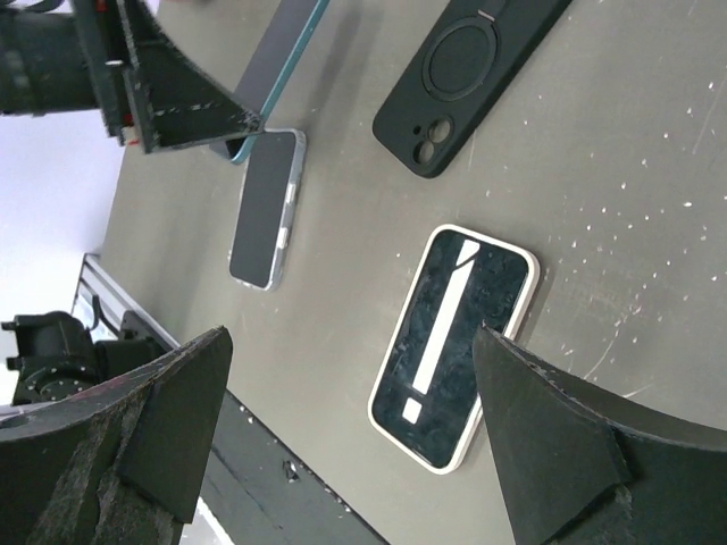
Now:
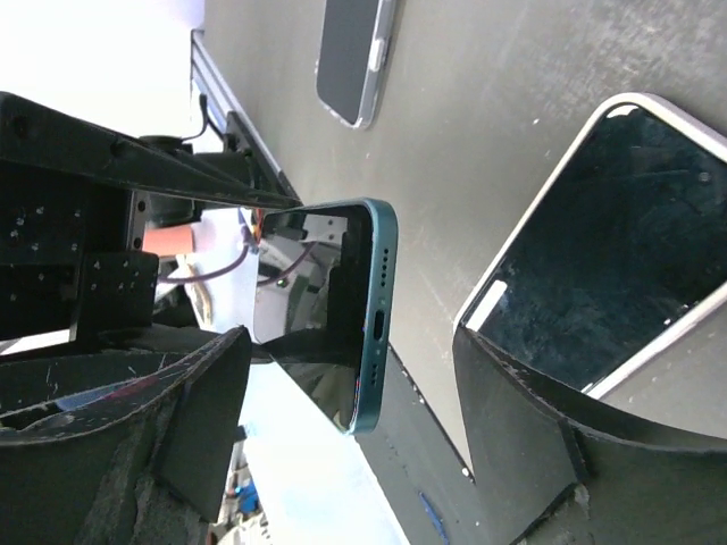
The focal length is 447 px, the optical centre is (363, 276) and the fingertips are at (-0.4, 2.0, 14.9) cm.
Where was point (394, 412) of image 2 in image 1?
[315, 524]
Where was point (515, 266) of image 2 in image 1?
[405, 343]
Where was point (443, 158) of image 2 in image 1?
[339, 294]
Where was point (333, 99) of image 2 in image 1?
[245, 274]
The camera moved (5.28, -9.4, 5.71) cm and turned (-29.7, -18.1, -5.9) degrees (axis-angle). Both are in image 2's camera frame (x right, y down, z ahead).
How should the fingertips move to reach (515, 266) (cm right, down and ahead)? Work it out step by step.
In image 1: (405, 343)
Lens distortion: small
Corrected for the turn = (405, 343) rotated by (29.7, 18.1, 5.9) degrees = (573, 110)
Parallax in y = 110 − 266 = -156 px
Pixels from centre = 110 − 276 = -166 px
Depth = (focal length × move down − pixels from centre × move ahead) / parallax = (447 × (-9.4) − (-166) × 5.71) / (-156) = (-4201.8 − (-947.86)) / (-156) = -3253.94 / (-156) = 20.9 cm
Right of the camera = (x − centre x) × depth / focal length = (515 − 363) × 20.9 / 447 = 7.1 cm
Down from the camera = (y − centre y) × depth / focal length = (266 − 276) × 20.9 / 447 = -0.5 cm
Offset = (right, down, depth) − fingertips = (7.1, -0.5, 20.9) − (-0.4, 2.0, 14.9) = (7.5, -2.5, 6.0) cm
If I closed now, would that point be between the fingertips? no
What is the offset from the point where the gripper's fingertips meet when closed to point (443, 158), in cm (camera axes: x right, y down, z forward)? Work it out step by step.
In image 1: (339, 294)
Lens distortion: small
Corrected for the turn = (339, 294) rotated by (29.7, 18.1, 5.9) degrees = (504, 44)
Parallax in y = 44 − 158 = -114 px
Pixels from centre = 44 − 276 = -232 px
Depth = (focal length × move down − pixels from centre × move ahead) / parallax = (447 × (-9.4) − (-232) × 5.71) / (-114) = (-4201.8 − (-1324.72)) / (-114) = -2877.08 / (-114) = 25.2 cm
Right of the camera = (x − centre x) × depth / focal length = (443 − 363) × 25.2 / 447 = 4.5 cm
Down from the camera = (y − centre y) × depth / focal length = (158 − 276) × 25.2 / 447 = -6.7 cm
Offset = (right, down, depth) − fingertips = (4.5, -6.7, 25.2) − (-0.4, 2.0, 14.9) = (4.9, -8.7, 10.3) cm
If I closed now, would that point be between the fingertips? no
